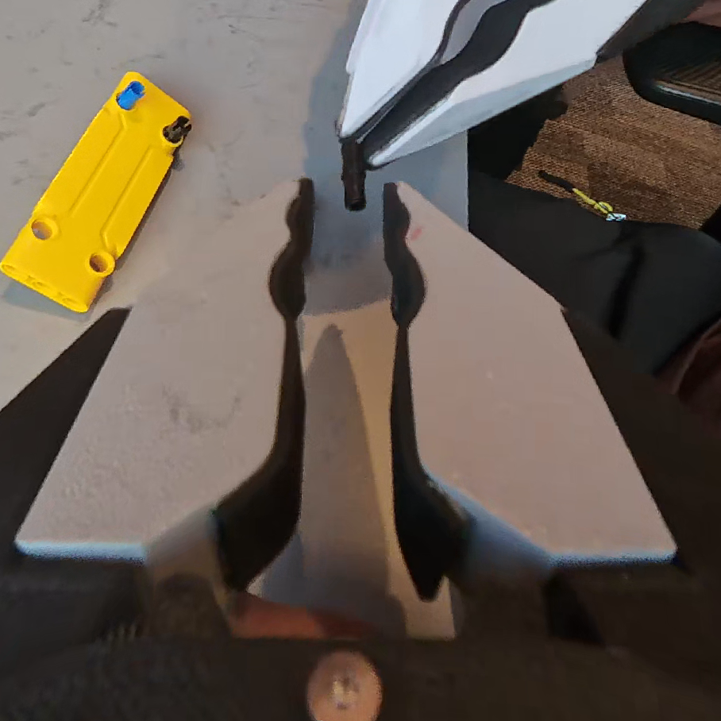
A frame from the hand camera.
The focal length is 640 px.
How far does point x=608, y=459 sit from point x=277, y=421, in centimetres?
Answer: 3.8
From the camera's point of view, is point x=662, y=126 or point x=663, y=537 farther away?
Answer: point x=662, y=126
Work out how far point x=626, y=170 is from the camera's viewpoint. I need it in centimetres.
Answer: 130.7
